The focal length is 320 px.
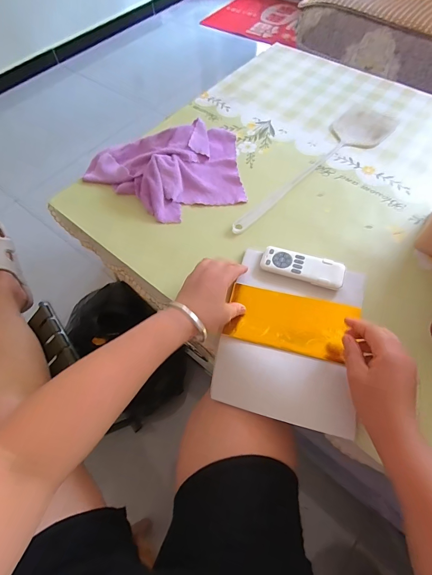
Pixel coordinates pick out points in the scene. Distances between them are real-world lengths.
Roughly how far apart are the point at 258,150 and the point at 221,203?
0.17 m

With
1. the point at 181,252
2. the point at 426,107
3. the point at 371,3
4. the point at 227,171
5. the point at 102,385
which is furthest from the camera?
the point at 371,3

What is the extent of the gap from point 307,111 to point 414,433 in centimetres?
68.0

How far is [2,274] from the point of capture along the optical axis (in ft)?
2.63

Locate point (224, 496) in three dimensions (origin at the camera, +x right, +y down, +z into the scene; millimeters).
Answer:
(12, 296, 452)

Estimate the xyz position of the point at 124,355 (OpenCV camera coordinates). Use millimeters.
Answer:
(-104, 77, 363)

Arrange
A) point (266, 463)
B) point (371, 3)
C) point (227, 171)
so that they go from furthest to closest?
1. point (371, 3)
2. point (227, 171)
3. point (266, 463)

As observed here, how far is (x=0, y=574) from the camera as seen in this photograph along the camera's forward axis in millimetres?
240

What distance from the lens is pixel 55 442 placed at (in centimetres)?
29.9

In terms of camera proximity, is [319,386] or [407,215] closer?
[319,386]

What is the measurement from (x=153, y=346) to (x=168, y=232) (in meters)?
0.25

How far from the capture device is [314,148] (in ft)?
2.18

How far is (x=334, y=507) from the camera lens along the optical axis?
0.80 meters

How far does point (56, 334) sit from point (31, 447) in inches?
18.62

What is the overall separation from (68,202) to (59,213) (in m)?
0.03

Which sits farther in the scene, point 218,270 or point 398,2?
point 398,2

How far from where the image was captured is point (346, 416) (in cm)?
39.7

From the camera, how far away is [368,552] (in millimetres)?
713

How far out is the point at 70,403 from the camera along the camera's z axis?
315 millimetres

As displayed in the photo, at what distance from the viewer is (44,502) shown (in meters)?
0.29

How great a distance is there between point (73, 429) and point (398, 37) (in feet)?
4.60

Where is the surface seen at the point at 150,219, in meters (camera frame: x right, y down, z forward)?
(-0.120, -0.124, 0.583)

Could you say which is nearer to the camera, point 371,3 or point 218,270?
point 218,270
